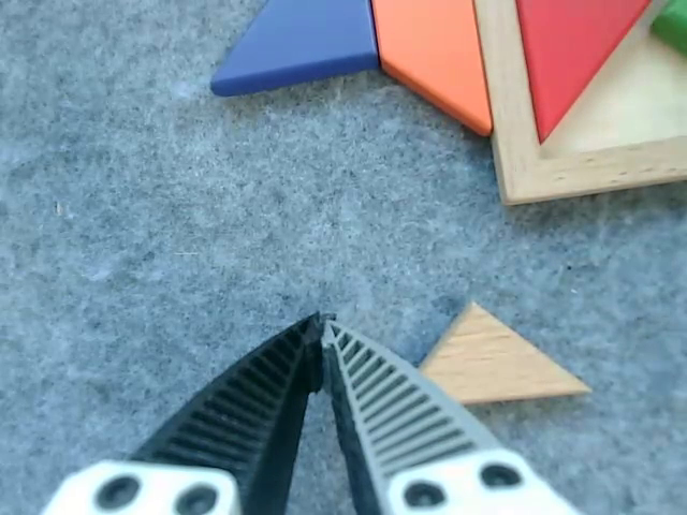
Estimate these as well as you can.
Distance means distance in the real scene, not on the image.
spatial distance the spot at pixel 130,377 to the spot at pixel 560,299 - 12cm
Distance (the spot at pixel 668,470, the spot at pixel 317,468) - 8cm
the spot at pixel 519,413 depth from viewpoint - 12cm
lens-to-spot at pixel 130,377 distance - 13cm
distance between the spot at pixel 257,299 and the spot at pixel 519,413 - 7cm
